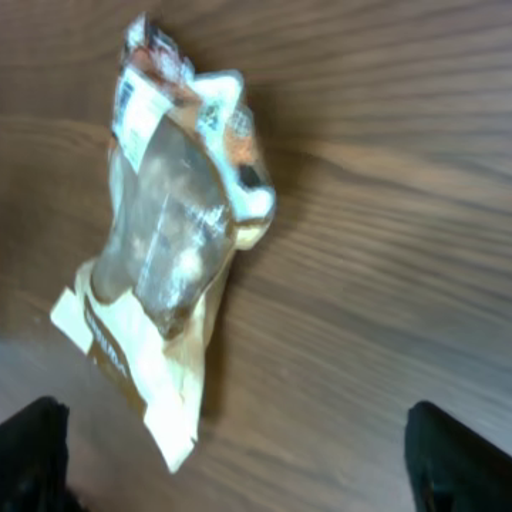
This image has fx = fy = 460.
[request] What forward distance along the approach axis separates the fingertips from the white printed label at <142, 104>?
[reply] roughly 16.6 cm
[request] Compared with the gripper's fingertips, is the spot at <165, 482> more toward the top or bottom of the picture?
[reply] bottom
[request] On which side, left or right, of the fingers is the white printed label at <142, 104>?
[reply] left
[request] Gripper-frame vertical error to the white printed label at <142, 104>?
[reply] up by 4.4 cm
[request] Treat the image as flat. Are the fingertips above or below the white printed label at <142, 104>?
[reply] below
